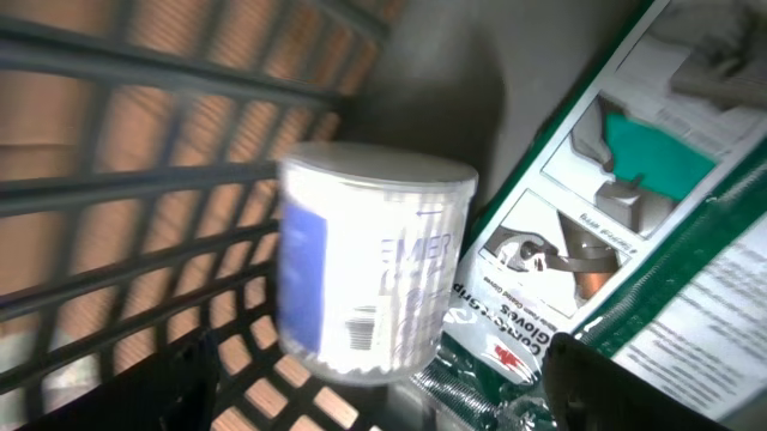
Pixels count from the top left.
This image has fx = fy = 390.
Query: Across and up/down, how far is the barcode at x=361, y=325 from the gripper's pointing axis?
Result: 9 millimetres left, 30 millimetres down
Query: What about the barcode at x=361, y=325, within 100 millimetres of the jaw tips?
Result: yes
